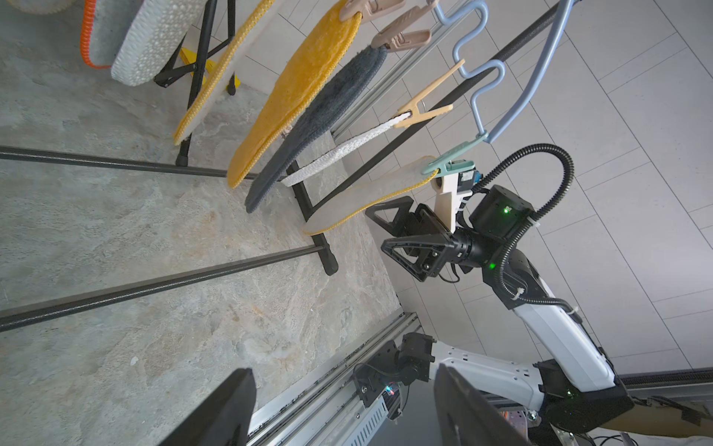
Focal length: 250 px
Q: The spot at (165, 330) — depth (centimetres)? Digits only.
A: 33.8
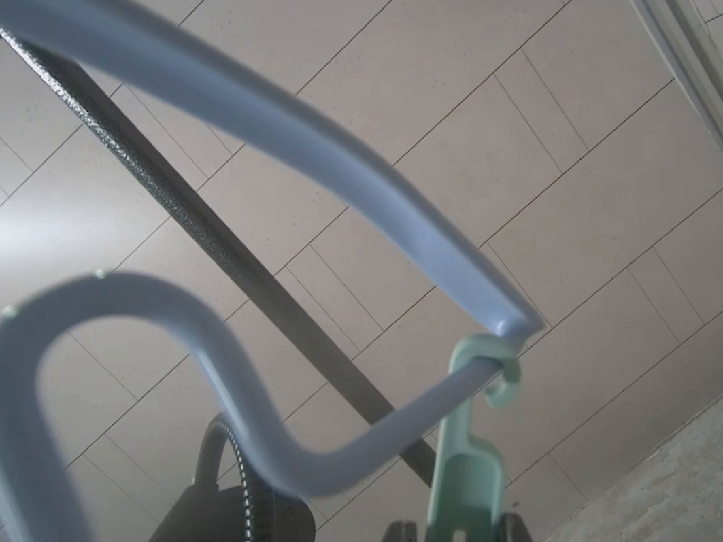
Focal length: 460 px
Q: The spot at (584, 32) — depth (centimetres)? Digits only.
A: 45.5
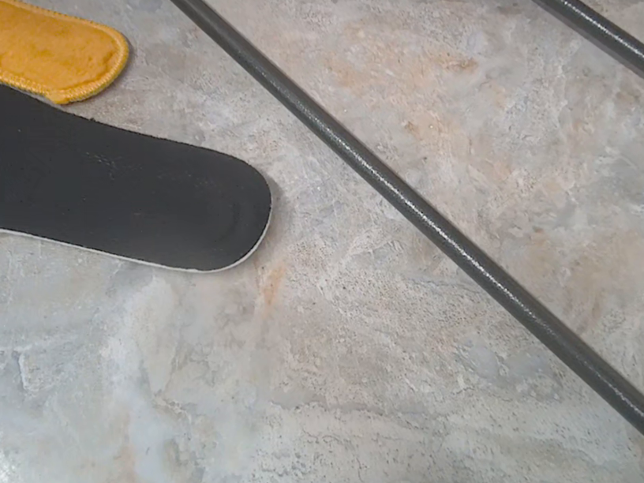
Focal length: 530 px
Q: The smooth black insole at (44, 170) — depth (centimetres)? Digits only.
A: 30.0
